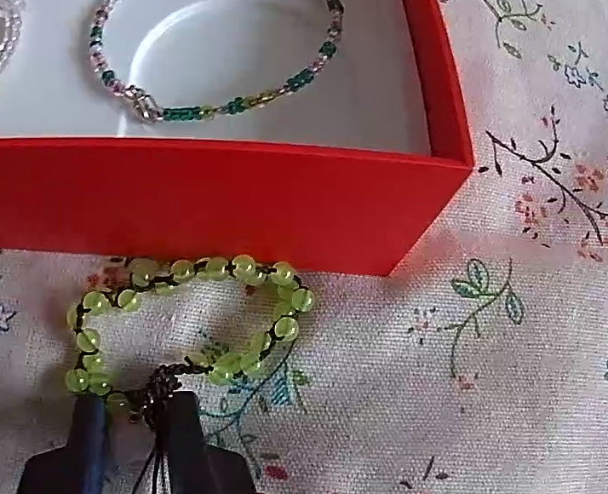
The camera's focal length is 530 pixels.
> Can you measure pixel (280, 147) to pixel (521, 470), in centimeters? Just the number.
10.0
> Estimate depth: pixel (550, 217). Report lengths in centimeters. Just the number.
14.6
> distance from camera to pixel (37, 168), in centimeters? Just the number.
8.6
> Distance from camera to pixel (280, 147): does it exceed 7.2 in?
Nope.
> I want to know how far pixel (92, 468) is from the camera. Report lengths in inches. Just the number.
3.2
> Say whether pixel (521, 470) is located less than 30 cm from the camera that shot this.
Yep.
